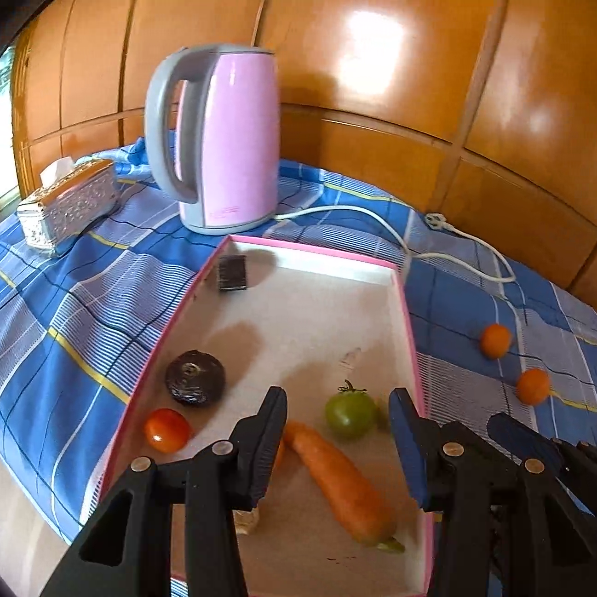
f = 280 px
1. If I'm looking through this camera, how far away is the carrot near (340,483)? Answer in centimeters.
The camera is 14.0 cm from the carrot near (340,483).
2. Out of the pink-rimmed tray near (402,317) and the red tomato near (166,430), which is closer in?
The red tomato sits closer.
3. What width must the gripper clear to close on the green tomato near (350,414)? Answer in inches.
Approximately 1.3 in.
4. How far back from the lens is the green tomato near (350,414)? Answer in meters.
It's about 0.170 m away.
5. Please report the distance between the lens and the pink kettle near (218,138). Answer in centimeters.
It's about 24.2 cm away.
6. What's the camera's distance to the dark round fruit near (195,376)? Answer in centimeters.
17.0 cm, roughly.
